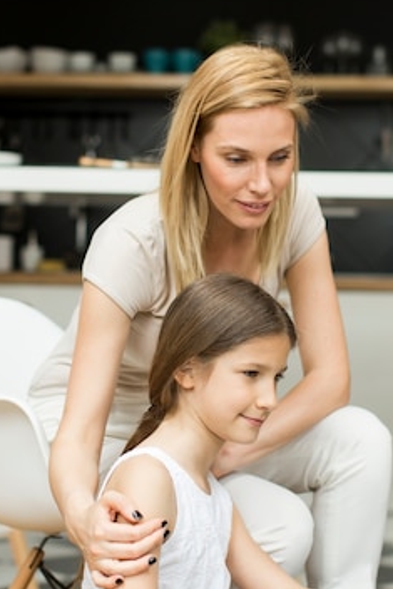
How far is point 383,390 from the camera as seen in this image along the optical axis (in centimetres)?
493

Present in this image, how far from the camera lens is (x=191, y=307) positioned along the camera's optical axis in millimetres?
1617

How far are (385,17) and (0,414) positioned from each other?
13.5 ft

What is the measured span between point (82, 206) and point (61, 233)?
6.9 inches

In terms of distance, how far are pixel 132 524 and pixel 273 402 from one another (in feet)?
0.76

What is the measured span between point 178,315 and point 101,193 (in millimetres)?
1369

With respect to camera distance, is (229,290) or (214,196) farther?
(214,196)

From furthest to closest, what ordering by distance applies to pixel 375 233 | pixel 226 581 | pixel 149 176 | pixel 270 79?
pixel 375 233 → pixel 149 176 → pixel 270 79 → pixel 226 581

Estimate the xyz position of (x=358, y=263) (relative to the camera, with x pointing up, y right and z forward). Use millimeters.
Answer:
(126, 659, 5936)

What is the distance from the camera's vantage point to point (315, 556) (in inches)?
80.5

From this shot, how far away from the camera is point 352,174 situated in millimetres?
2870

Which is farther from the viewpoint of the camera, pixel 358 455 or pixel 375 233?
pixel 375 233

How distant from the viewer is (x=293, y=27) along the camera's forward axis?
19.6 ft

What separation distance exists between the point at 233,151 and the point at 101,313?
0.27 meters

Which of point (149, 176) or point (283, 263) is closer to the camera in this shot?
point (283, 263)

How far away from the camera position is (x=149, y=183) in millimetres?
2883

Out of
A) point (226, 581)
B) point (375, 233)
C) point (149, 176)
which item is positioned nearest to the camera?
point (226, 581)

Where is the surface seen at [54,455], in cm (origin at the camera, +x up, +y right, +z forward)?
(-20, -18, 183)

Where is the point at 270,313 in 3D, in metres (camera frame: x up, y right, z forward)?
(-0.02, 0.08, 1.60)

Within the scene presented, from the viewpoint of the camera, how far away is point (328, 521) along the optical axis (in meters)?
2.04

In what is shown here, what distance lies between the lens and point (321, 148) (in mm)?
5995

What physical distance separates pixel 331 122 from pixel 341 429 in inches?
159

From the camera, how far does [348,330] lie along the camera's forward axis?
4939mm
